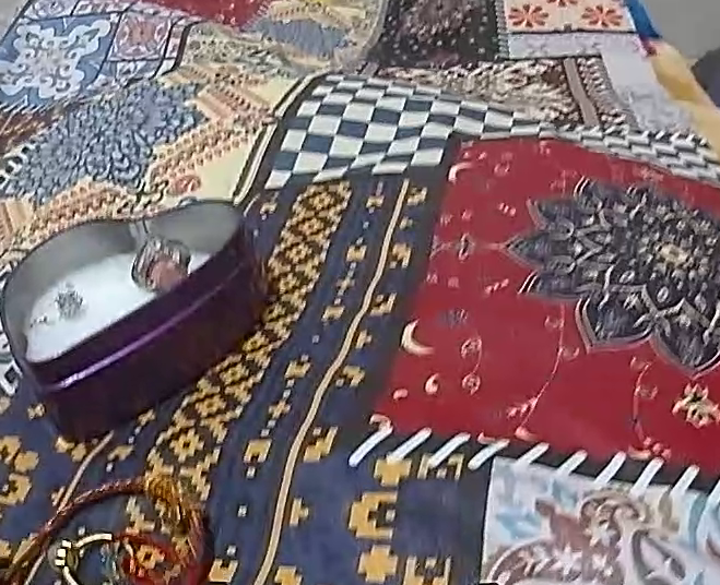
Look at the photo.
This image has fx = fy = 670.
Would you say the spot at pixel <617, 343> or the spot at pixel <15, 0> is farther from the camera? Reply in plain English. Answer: The spot at pixel <15, 0> sits farther back.
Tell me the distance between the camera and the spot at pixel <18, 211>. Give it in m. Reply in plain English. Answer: Somewhere near 0.342m.
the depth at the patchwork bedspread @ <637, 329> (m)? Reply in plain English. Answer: It's about 0.200m away.
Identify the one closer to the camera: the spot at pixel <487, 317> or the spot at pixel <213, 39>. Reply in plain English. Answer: The spot at pixel <487, 317>.
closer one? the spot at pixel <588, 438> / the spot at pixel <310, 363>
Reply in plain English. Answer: The closer one is the spot at pixel <588, 438>.
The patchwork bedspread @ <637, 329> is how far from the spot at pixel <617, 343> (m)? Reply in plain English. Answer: It comes to 0.010m.
